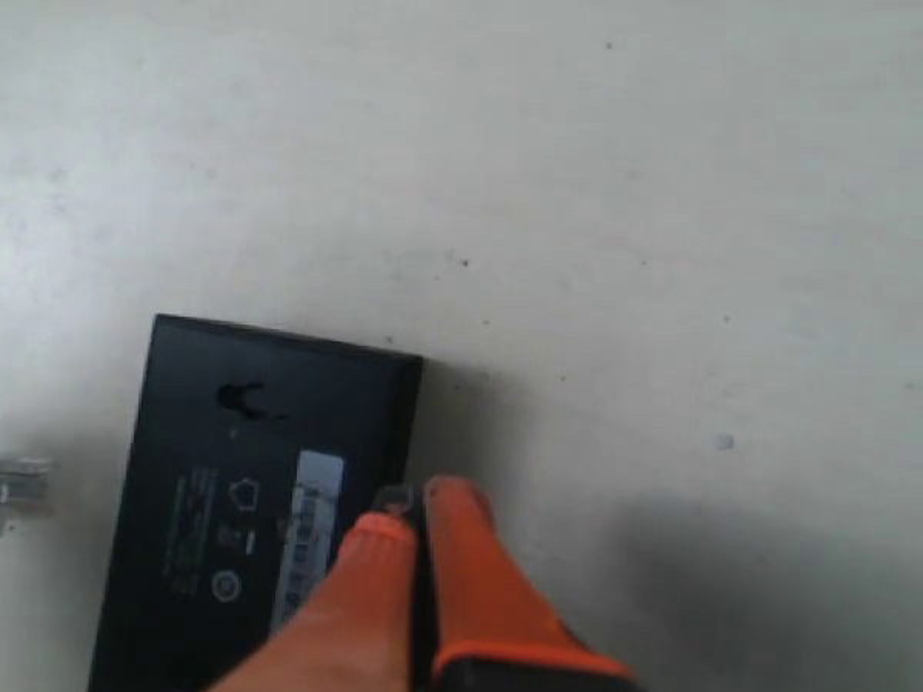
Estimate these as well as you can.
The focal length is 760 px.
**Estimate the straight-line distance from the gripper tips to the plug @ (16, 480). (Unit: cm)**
11.8 centimeters

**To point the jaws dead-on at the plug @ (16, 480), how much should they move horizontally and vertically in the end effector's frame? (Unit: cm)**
9.8 centimeters left, 2.5 centimeters down

